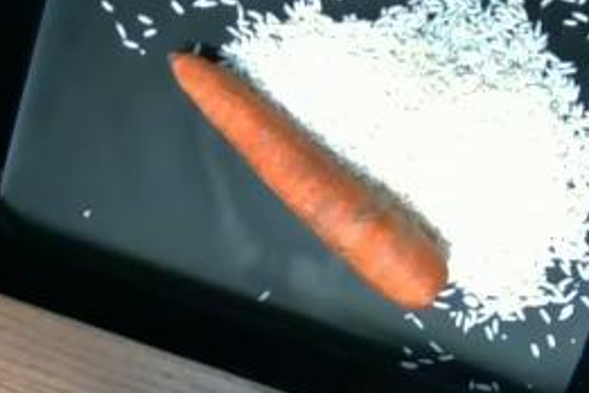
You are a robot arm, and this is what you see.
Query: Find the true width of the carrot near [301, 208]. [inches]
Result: roughly 1.1 in
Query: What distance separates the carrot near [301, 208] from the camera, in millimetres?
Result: roughly 272 mm
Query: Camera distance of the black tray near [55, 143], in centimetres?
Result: roughly 29.9 cm
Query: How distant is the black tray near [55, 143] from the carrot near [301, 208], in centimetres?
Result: roughly 10.9 cm
